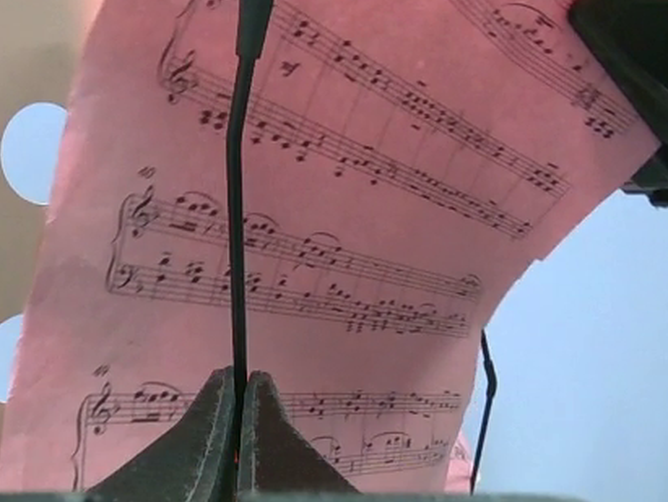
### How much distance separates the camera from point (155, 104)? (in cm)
14.0 cm

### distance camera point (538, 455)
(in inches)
27.7 in

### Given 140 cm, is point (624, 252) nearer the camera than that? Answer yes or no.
yes

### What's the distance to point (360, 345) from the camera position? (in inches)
8.6 in

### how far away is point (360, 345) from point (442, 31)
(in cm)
10.1 cm

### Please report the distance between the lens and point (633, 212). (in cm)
66.9 cm

